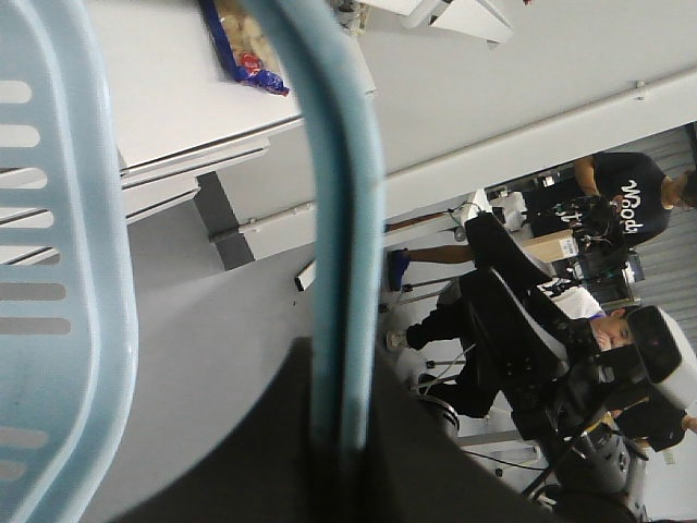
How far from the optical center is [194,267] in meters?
1.504

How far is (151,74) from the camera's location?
537mm

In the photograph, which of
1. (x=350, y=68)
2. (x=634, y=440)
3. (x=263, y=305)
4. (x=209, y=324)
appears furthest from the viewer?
(x=263, y=305)

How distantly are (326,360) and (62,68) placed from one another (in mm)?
186

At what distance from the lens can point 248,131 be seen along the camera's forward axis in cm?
67.5

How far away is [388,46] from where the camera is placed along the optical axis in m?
1.204

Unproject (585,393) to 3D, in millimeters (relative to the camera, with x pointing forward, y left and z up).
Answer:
(355, -163, -102)

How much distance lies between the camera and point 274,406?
86 millimetres

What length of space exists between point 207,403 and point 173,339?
0.649 feet

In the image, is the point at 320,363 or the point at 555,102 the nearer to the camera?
the point at 320,363

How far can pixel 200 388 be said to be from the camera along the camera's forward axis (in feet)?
4.607

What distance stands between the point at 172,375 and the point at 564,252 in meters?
1.440

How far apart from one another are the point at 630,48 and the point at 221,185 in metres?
1.019

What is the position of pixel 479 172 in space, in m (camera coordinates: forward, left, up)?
(1.267, -0.339, 0.153)

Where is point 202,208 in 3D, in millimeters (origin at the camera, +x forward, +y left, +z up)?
(1538, 379, 84)

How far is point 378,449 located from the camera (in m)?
0.073

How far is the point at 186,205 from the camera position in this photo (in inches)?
60.53

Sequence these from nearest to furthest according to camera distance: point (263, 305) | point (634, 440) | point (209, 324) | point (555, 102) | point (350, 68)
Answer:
point (350, 68) < point (634, 440) < point (555, 102) < point (209, 324) < point (263, 305)

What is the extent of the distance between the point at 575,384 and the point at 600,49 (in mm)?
979

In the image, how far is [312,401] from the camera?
0.087m

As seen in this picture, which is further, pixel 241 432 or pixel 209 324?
pixel 209 324

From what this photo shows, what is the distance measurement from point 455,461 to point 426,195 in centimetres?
127.9

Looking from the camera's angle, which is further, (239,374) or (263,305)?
(263,305)
